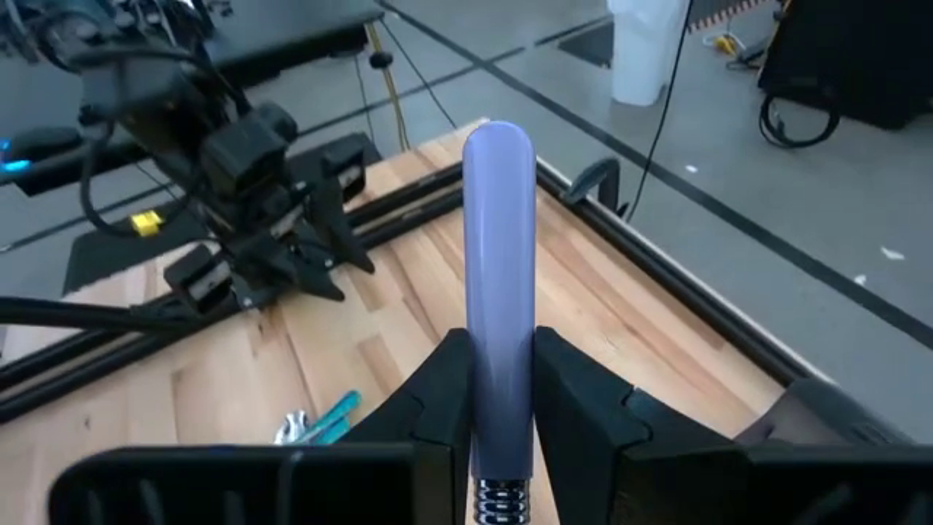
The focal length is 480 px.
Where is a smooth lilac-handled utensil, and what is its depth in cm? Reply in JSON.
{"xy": [497, 150], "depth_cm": 9.6}
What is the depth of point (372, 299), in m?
0.57
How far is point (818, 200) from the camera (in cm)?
171.5
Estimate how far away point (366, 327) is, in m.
0.55
